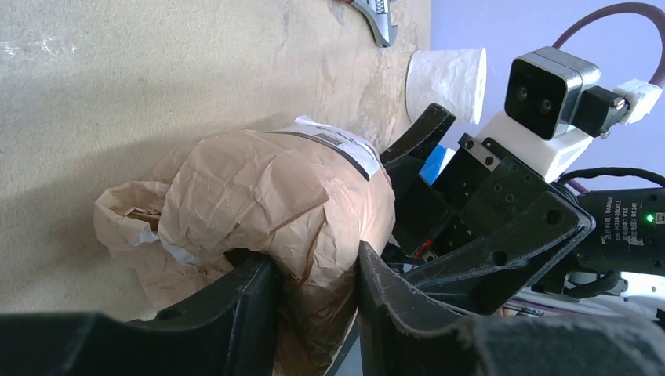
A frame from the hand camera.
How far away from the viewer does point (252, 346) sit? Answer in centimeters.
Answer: 8.8
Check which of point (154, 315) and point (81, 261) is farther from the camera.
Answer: point (154, 315)
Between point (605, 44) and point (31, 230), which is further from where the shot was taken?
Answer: point (605, 44)
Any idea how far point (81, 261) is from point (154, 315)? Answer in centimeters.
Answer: 5.2
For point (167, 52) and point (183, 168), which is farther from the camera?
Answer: point (167, 52)
